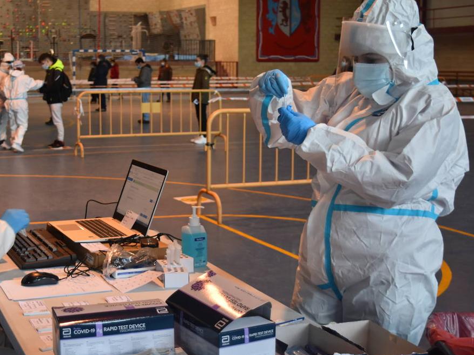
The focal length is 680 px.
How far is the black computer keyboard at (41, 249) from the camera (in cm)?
315.8
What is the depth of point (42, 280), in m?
2.809
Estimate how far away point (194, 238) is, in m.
2.990
